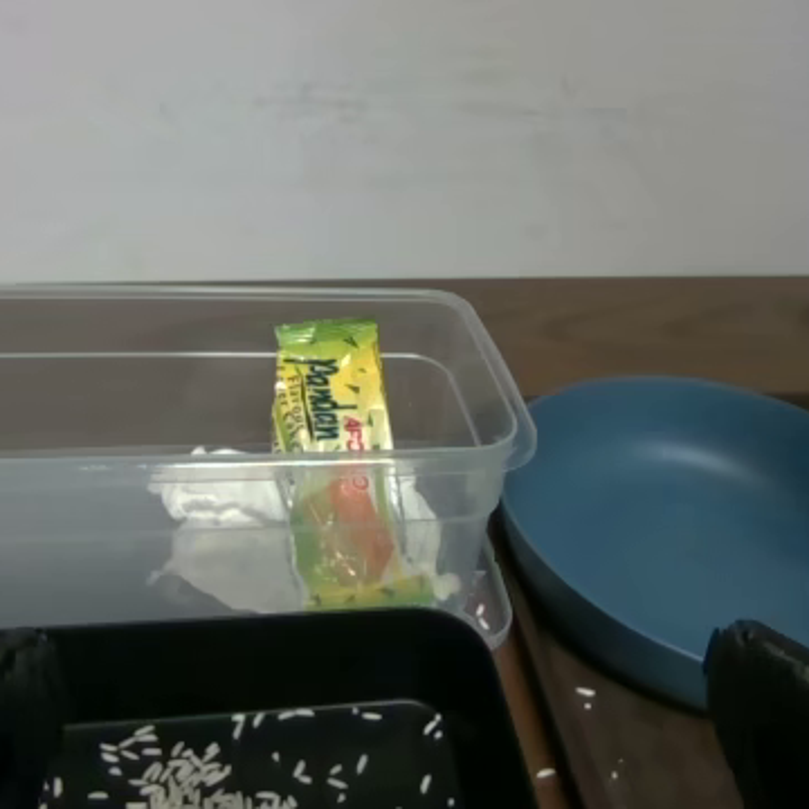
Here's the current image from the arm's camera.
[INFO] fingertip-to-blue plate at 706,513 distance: 12.7 inches
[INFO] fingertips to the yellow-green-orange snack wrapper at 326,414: 8.8 inches
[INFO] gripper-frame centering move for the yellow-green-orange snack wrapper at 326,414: left by 0.9 inches, down by 2.8 inches
